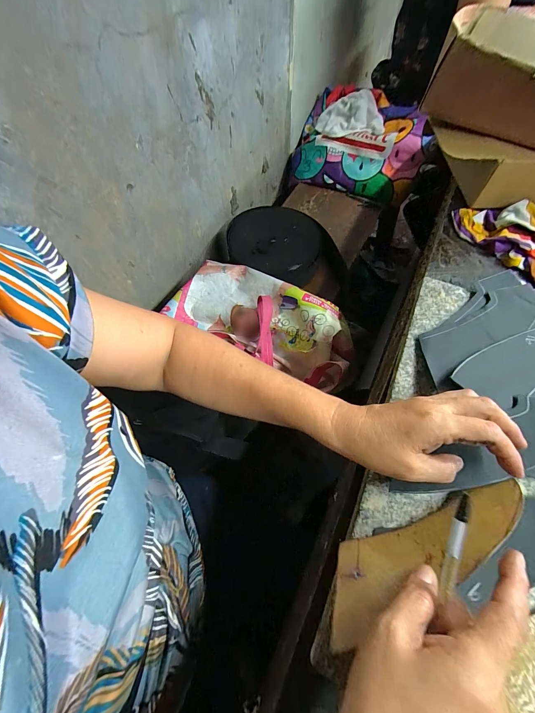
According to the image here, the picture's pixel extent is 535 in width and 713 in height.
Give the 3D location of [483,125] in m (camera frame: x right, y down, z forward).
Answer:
(0.321, -0.344, 0.422)

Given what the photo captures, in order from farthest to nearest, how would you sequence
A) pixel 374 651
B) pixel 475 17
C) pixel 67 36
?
pixel 475 17 → pixel 67 36 → pixel 374 651

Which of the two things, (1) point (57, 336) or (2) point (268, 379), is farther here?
(2) point (268, 379)

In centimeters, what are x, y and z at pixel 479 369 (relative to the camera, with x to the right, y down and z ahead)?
(21.7, 1.3, 29.3)

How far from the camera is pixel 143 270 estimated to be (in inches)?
22.87

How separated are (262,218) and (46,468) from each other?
65.3 centimetres

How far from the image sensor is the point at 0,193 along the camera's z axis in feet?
1.11

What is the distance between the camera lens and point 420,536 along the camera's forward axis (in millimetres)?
235

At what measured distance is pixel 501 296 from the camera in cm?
34.0

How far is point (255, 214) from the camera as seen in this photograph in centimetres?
69.8

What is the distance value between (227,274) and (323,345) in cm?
25.7

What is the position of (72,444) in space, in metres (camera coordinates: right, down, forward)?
(-0.140, 0.064, 0.209)

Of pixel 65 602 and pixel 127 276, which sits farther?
pixel 127 276

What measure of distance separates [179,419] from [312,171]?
0.80 metres

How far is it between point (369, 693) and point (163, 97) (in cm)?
70.7

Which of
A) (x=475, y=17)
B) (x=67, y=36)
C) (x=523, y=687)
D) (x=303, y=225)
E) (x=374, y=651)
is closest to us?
(x=374, y=651)

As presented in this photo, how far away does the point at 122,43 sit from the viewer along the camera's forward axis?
37.5 centimetres

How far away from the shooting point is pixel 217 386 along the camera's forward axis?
29.8 centimetres

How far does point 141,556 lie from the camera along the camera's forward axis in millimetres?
267

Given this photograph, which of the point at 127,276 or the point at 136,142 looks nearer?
the point at 136,142

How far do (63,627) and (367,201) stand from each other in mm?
964

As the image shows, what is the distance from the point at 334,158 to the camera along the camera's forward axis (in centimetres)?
79.3

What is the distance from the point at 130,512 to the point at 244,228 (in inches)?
24.58
